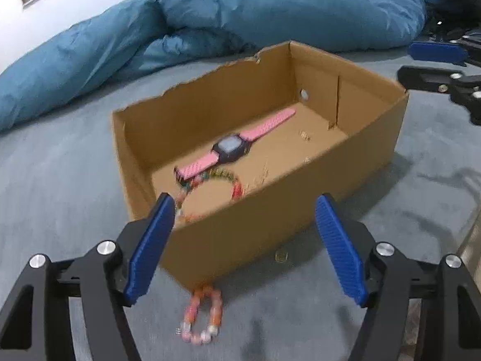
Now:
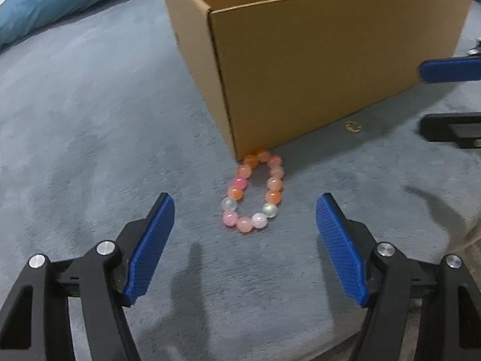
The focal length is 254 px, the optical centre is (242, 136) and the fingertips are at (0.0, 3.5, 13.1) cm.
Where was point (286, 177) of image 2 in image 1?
[224, 306]
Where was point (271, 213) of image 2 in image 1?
[213, 332]
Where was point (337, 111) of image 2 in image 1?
[270, 242]
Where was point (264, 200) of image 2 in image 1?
[209, 323]
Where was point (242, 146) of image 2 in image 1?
[190, 286]
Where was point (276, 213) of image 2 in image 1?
[217, 332]
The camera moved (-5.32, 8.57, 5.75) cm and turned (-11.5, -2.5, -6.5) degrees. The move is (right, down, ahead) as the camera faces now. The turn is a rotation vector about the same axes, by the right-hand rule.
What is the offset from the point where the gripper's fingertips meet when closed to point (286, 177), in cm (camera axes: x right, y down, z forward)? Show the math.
In image 1: (224, 306)
Lens distortion: too large to triangulate
Estimated depth ≈ 17.2 cm
Right of the camera = (x - centre x) · depth / focal length = (286 - 242) · 17.2 / 254 = 3.0 cm
Down from the camera = (y - centre y) · depth / focal length = (177 - 136) · 17.2 / 254 = 2.8 cm
Offset = (right, down, depth) - fingertips = (3.0, 2.8, 17.2) - (0.0, 3.5, 13.1) = (3.0, -0.7, 4.1) cm
Between the fingers? no
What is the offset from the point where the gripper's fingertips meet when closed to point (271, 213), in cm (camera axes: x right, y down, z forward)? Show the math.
In image 1: (213, 332)
Lens distortion: too large to triangulate
Estimated depth ≈ 15.3 cm
Right of the camera ≈ 1.8 cm
Down from the camera ≈ 4.8 cm
Offset = (right, down, depth) - fingertips = (1.8, 4.8, 15.3) - (0.0, 3.5, 13.1) = (1.8, 1.3, 2.2) cm
Between the fingers? no
